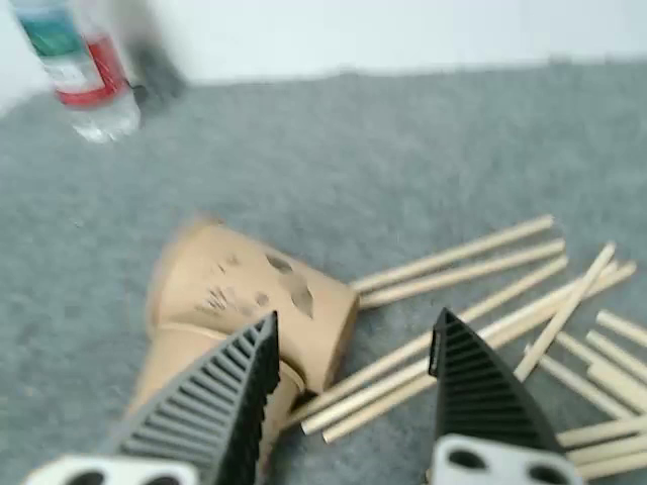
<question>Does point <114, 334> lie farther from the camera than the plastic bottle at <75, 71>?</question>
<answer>no</answer>
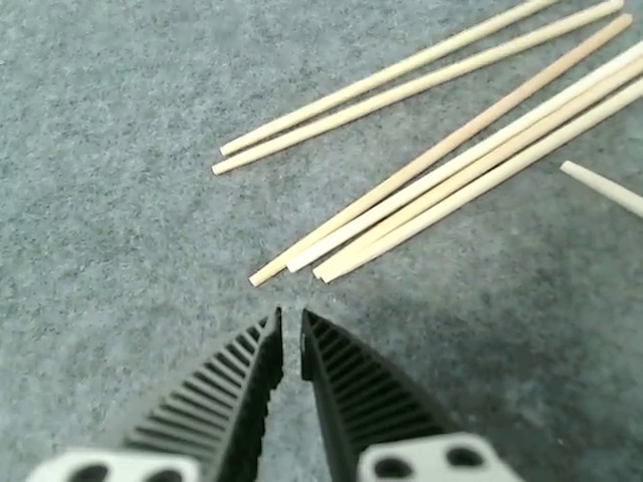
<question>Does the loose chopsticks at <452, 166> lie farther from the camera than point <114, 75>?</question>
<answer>no</answer>
